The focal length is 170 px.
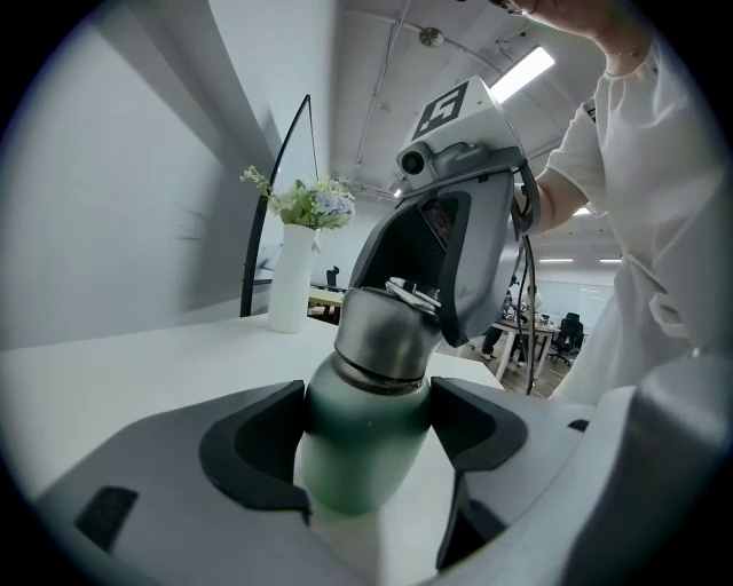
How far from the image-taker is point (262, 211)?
540mm

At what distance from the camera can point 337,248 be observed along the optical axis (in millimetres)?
5094

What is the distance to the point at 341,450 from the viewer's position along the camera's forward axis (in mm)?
71

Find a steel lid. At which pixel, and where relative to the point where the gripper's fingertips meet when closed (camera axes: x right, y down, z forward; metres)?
[384, 333], offset (0.000, -0.035, -0.033)

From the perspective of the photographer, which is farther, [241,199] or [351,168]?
[351,168]

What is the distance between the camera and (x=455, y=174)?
0.09 meters

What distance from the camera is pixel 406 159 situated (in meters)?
0.11

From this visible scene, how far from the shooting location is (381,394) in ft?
0.25

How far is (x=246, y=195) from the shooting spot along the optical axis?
0.84 metres

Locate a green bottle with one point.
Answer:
(359,462)

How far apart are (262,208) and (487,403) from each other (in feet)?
2.42

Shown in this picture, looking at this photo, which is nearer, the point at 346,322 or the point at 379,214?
the point at 346,322

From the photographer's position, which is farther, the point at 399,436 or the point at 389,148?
the point at 389,148

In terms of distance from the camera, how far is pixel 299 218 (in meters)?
0.34

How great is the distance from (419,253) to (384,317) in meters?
0.09

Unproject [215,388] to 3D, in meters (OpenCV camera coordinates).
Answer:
(-0.175, 0.111, 0.148)

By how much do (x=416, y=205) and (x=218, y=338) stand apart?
1.208ft

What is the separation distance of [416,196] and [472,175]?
4.9cm

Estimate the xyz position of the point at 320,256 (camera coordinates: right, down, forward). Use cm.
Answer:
(-139.1, -109.7, 503.5)
